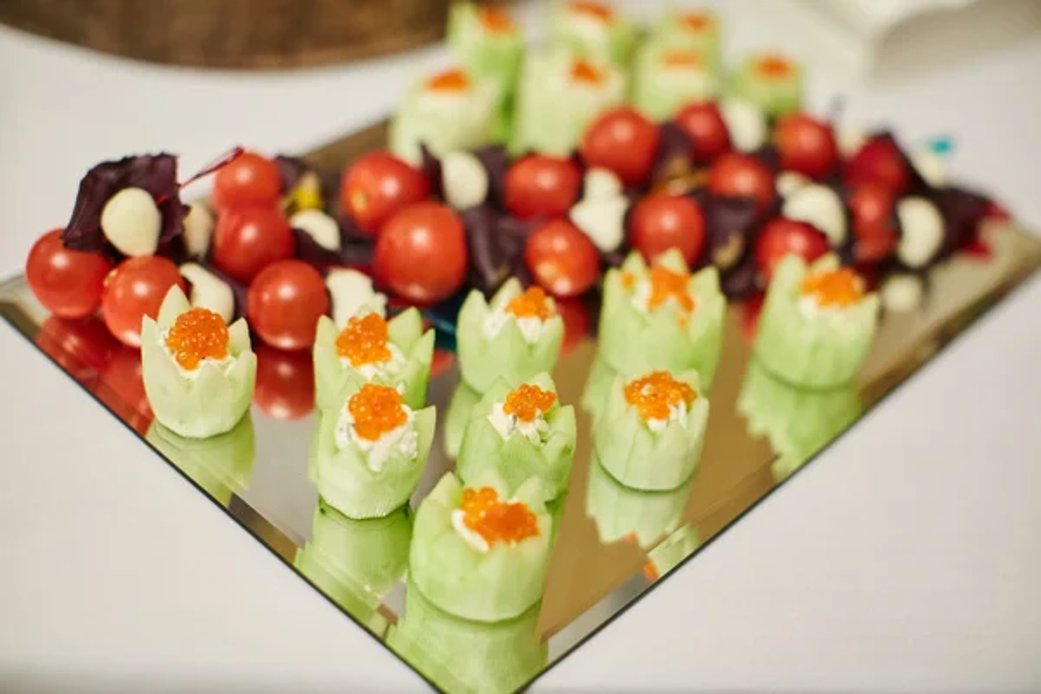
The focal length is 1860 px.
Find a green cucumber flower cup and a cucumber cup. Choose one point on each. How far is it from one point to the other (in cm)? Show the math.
Green cucumber flower cup: at (198, 386), depth ≈ 58.8 cm
Cucumber cup: at (477, 557), depth ≈ 54.3 cm
Gap across the image ≈ 10.2 cm
Depth gap = 58.8 - 54.3 = 4.5 cm
Straight-line distance = √(gap across the image² + depth gap²) = √(10.2² + 4.5²) = 11.1 cm
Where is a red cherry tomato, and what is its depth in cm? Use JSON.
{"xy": [422, 254], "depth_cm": 65.7}
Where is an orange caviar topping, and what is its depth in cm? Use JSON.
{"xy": [497, 517], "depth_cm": 54.5}
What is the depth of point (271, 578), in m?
0.571
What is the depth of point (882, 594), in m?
0.593
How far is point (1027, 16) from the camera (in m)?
0.951
